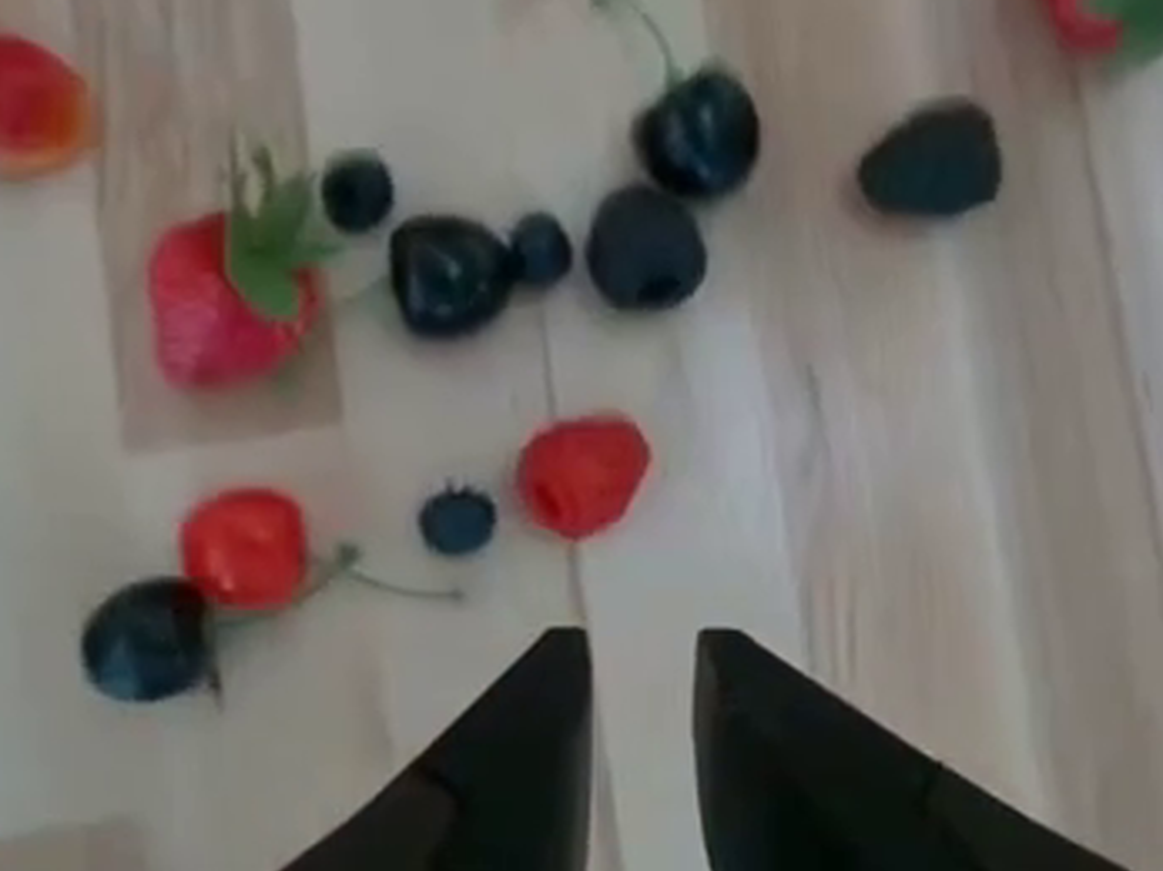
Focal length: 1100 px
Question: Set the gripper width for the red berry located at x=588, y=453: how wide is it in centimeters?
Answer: 2.4 centimeters

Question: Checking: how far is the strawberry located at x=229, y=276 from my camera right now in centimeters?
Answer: 19.2 centimeters

